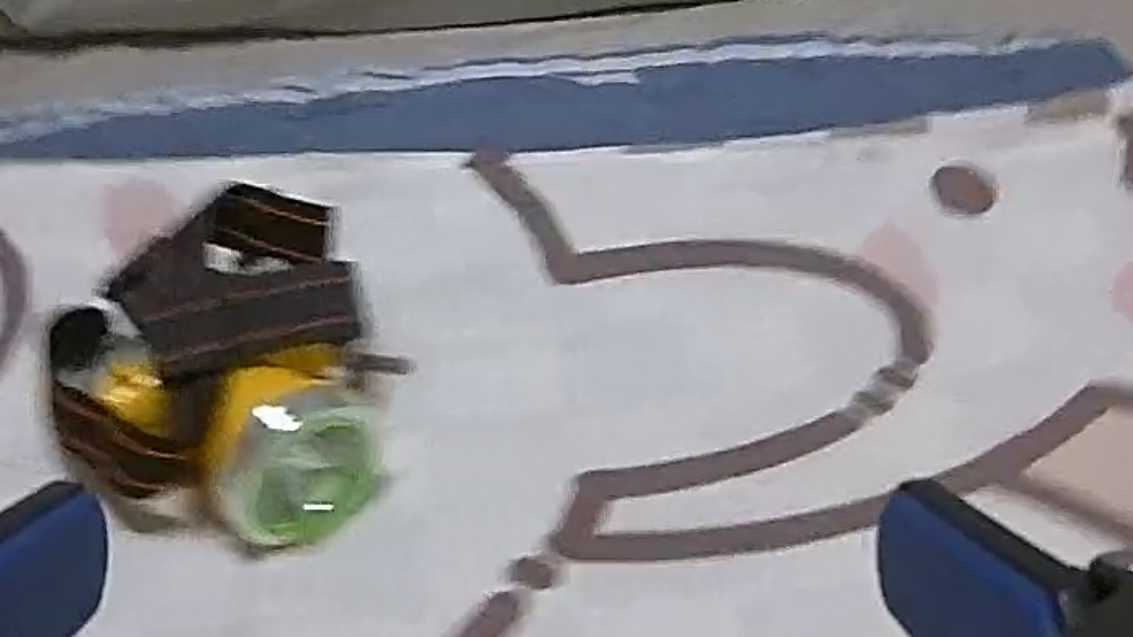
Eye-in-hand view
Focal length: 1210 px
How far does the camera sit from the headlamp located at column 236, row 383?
32.7 centimetres
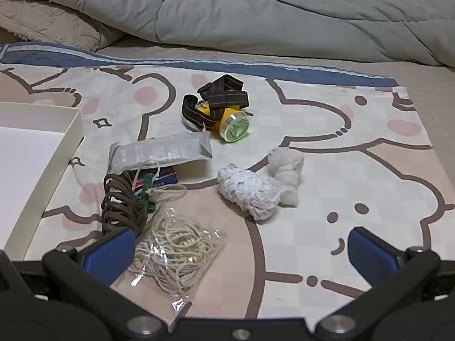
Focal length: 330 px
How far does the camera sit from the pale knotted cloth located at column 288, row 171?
40.9 centimetres
